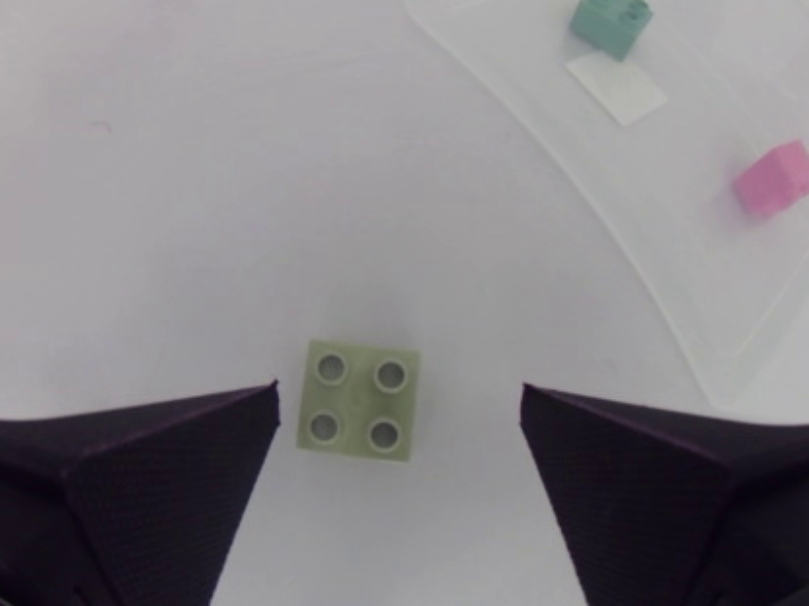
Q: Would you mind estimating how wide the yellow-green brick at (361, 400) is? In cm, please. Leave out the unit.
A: 3.0
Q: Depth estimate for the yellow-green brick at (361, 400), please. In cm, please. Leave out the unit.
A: 11.4
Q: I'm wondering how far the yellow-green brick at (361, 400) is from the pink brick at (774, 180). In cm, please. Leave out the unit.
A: 18.4
